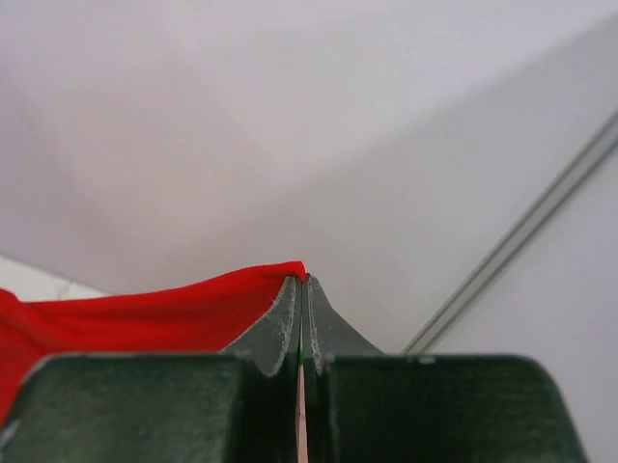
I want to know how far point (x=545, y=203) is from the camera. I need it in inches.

Roughly 21.5 in

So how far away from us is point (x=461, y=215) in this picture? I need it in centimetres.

Roughly 59.2 cm

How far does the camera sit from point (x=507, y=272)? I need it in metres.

Roughly 0.599 m

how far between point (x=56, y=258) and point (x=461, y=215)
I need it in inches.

Roughly 29.6 in

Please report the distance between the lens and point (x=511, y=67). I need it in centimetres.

Roughly 47.1 cm

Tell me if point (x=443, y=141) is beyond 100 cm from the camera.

No

